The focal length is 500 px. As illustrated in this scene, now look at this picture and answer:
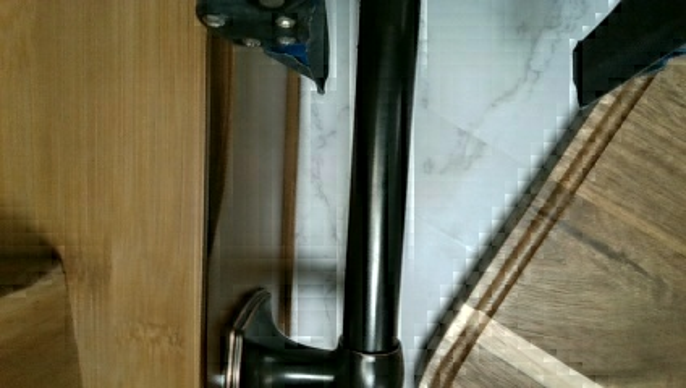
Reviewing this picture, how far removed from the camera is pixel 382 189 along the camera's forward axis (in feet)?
0.588

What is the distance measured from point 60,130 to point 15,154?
1.6 centimetres

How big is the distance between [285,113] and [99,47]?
0.357ft

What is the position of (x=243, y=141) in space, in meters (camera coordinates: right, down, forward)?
(-0.037, -0.017, 0.175)

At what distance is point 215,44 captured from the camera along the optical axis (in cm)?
14.0

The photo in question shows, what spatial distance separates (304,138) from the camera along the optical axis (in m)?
0.259

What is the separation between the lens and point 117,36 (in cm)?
13.6

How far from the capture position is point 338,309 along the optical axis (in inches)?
10.65

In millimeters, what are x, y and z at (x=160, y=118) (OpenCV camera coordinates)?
(-52, -19, 137)

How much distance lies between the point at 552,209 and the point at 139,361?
7.37 inches

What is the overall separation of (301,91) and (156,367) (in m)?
0.154

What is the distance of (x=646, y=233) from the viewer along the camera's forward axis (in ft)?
0.773

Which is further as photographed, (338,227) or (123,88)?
(338,227)

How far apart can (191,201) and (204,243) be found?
13mm

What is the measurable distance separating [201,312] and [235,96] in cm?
6.8

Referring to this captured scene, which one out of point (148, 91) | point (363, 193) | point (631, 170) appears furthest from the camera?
point (631, 170)

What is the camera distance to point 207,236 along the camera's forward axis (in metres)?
0.144

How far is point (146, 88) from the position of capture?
5.39 inches

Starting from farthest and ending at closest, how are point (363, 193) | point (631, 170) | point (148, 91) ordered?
point (631, 170), point (363, 193), point (148, 91)

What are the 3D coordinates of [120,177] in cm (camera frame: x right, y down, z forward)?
(-6.4, -0.3, 14.0)

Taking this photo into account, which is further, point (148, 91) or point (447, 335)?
point (447, 335)

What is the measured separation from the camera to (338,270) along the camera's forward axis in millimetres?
268

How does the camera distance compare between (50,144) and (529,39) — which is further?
(529,39)
